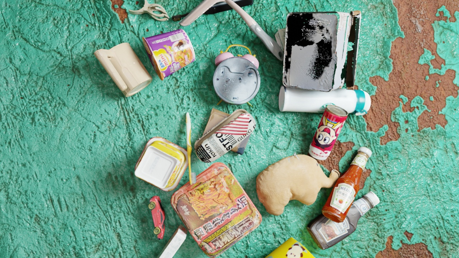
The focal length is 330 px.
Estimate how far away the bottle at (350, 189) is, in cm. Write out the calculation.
Opposite edges: (366, 147), (330, 219)
Actual size ≈ 20.3 cm
Size in pixels = sqrt((366 - 330)^2 + (219 - 147)^2) = 80 px
Depth = focal length * actual size / size in pixels = 330 * 20.3 / 80 = 83.7 cm
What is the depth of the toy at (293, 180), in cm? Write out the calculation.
Opposite edges: (258, 199), (338, 171)
Actual size ≈ 21.2 cm
Size in pixels = sqrt((338 - 258)^2 + (199 - 171)^2) = 85 px
Depth = focal length * actual size / size in pixels = 330 * 21.2 / 85 = 82.3 cm
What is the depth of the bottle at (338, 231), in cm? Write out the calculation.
Opposite edges: (313, 239), (377, 196)
Actual size ≈ 19.9 cm
Size in pixels = sqrt((377 - 313)^2 + (239 - 196)^2) = 77 px
Depth = focal length * actual size / size in pixels = 330 * 19.9 / 77 = 85.3 cm
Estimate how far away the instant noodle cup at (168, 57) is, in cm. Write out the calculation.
Opposite edges: (143, 37), (162, 80)
Actual size ≈ 11.4 cm
Size in pixels = sqrt((162 - 143)^2 + (80 - 37)^2) = 47 px
Depth = focal length * actual size / size in pixels = 330 * 11.4 / 47 = 80.0 cm
